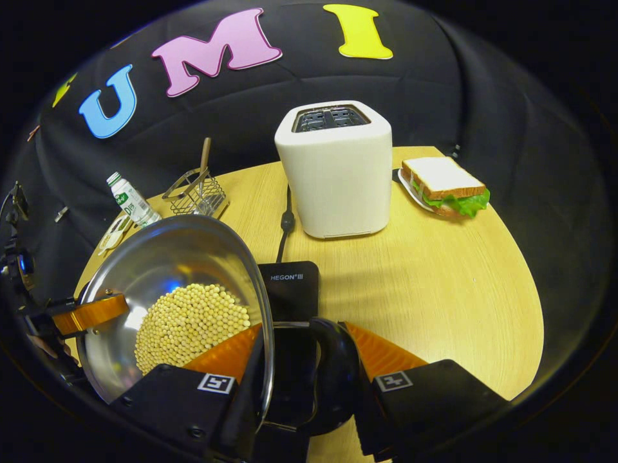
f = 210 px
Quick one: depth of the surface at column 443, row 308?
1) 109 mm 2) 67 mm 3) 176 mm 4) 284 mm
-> 3
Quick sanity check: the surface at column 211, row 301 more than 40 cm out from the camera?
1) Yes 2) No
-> 2
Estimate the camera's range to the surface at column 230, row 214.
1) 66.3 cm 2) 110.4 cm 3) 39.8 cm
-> 3
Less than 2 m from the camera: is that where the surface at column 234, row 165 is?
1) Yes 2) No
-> 1
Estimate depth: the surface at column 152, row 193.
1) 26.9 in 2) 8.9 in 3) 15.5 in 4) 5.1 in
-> 1
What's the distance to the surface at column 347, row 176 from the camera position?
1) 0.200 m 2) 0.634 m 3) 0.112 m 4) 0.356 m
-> 1
